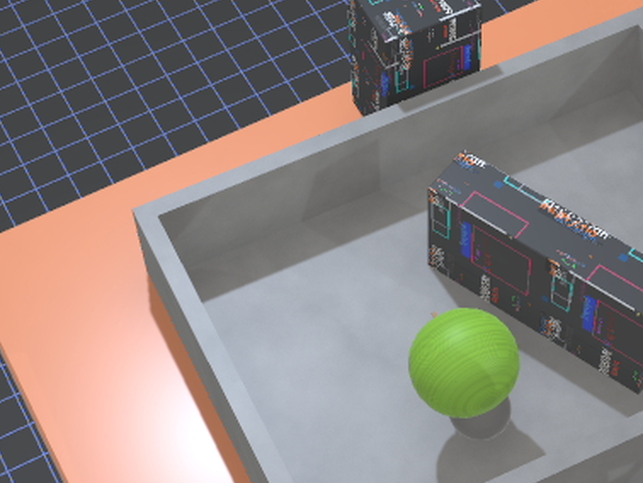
Is the camera closer to the spot at pixel (x=597, y=62) than to the spot at pixel (x=327, y=41)?
Yes
How far back from the lens is the box at (x=553, y=271)?
1091 mm
Work out how far the spot at pixel (x=274, y=403) is from the camera's viewpoint.
1140 mm
Guess how far the spot at pixel (x=383, y=303) is from the lens.
1181 mm
What's the camera depth reading for the spot at pixel (x=279, y=286)?
1193 mm
Camera-to-spot at pixel (x=381, y=441) range?
1119 mm
How far from the camera would you say the spot at pixel (x=618, y=198) is?
1222 mm
